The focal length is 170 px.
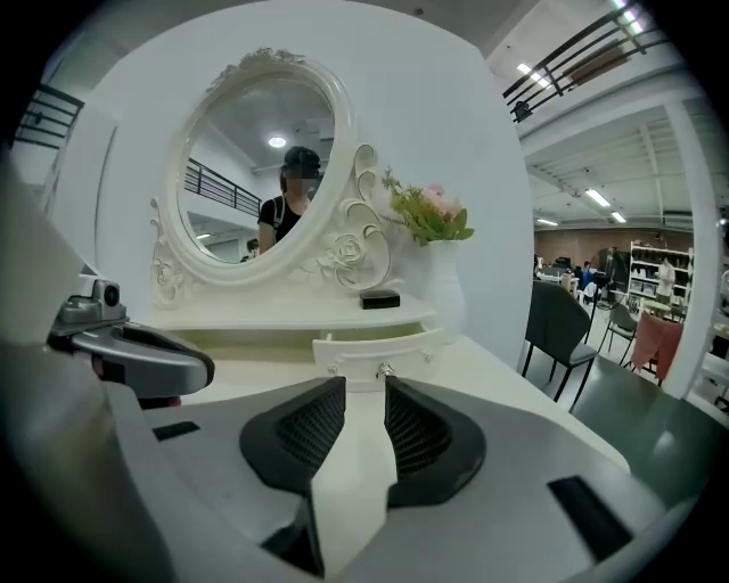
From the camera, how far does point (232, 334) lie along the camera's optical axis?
1.055ft

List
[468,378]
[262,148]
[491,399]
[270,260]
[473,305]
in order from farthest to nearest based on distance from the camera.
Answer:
1. [262,148]
2. [473,305]
3. [270,260]
4. [468,378]
5. [491,399]

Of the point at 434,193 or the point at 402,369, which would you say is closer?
the point at 402,369

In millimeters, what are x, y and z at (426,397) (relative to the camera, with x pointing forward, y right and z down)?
(74, 30, 52)

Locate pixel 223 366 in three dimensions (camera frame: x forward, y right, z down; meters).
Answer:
(0.258, -0.267, 0.140)

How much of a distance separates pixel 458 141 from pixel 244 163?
4.027 metres

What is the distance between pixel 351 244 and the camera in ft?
1.061

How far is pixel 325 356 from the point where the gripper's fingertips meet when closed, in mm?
110

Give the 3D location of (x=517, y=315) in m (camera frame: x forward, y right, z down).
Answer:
(0.486, 0.536, 0.084)

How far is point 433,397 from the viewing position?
73mm

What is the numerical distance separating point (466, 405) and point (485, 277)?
0.494 m

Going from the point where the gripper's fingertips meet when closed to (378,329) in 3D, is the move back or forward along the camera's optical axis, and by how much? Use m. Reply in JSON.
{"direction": "forward", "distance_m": 0.139}

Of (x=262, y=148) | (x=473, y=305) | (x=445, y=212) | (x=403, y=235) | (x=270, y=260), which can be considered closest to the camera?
(x=445, y=212)

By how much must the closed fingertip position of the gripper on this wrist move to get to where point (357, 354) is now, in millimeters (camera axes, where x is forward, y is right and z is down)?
(92, -2, 22)

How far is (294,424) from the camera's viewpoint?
0.208 feet

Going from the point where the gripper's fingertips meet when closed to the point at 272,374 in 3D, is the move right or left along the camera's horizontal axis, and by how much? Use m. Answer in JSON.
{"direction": "left", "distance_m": 0.145}

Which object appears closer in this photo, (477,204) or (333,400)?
(333,400)

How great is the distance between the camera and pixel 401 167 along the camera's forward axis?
1.140 feet

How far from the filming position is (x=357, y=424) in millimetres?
161

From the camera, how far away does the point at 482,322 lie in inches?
18.56

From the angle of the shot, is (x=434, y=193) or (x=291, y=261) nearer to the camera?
(x=434, y=193)

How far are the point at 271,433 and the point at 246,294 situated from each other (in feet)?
1.213

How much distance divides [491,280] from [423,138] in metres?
0.437

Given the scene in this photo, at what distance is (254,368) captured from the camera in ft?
0.858

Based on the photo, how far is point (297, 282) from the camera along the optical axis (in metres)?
0.346

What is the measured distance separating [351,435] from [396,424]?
9.9 centimetres

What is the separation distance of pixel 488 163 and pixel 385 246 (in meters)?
0.436
